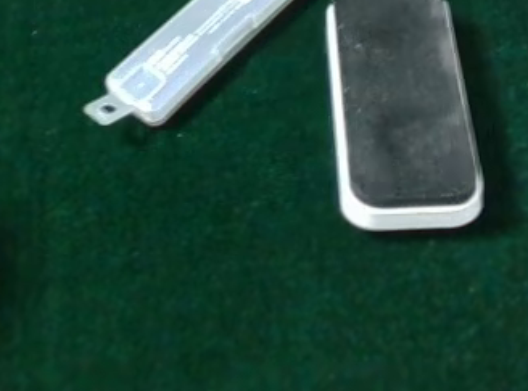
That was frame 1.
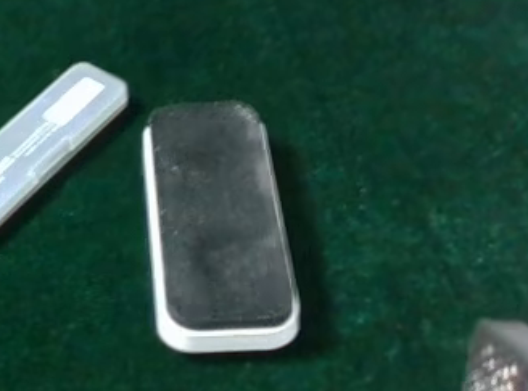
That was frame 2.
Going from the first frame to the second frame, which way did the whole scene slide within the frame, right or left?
Left.
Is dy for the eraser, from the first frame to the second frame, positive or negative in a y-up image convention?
Negative.
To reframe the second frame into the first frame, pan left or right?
Left.
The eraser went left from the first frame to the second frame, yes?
Yes.
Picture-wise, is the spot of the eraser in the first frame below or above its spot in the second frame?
Above.
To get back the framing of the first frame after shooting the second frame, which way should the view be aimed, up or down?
Down.
